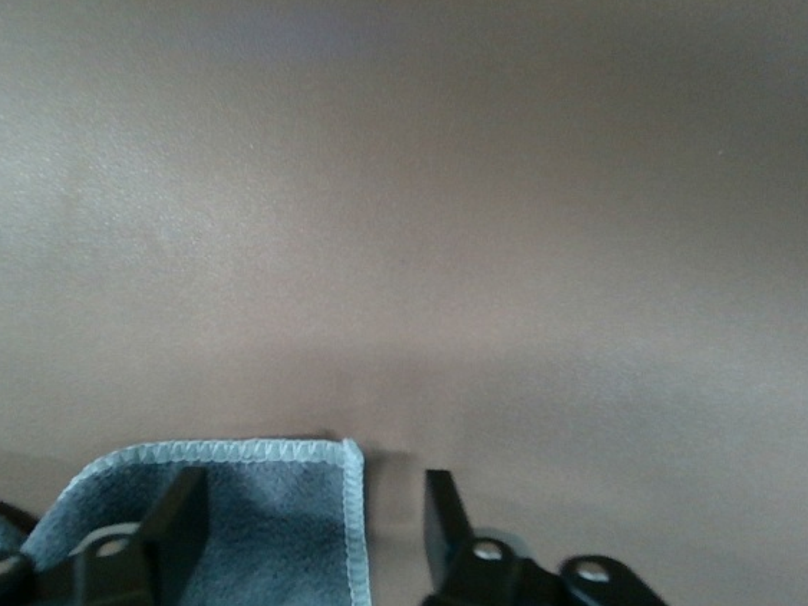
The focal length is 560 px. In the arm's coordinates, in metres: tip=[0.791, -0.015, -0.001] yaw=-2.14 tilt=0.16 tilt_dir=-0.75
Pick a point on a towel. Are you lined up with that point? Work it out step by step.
Towel: pixel (282, 570)
Going straight down, the gripper lands at: (320, 496)
Error right in the image ~ -0.011 m
Error up in the image ~ -0.019 m
Image right, in the arm's axes = (cos(yaw), sin(yaw)) = (cos(-2.14), sin(-2.14)) = (-0.539, -0.842)
Image up, in the arm's axes = (-sin(yaw), cos(yaw)) = (0.842, -0.539)
Move = error right * image right + error up * image up = -0.011 * (-0.539, -0.842) + (-0.019) * (0.842, -0.539) = (-0.010, 0.020) m
Goal = tip + move = (0.791, -0.015) + (-0.010, 0.020) = (0.781, 0.005) m
Distance to move = sqrt((-0.010)**2 + 0.020**2) = 0.022 m
Lined up (within 0.02 m)? 0.022 >= 0.02, so no
